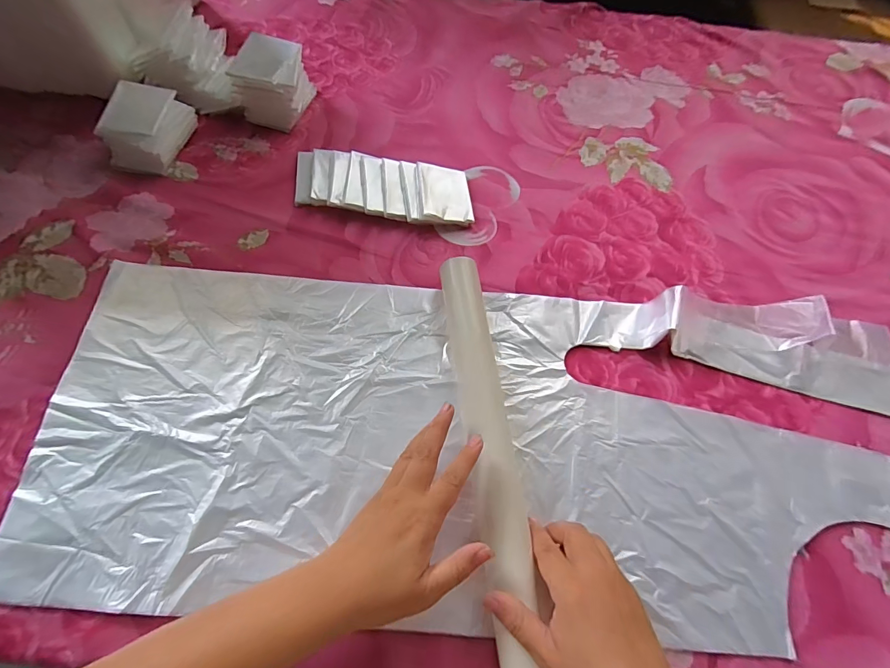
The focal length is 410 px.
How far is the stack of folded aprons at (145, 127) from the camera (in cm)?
49.4
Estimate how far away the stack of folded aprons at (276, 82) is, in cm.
52.7
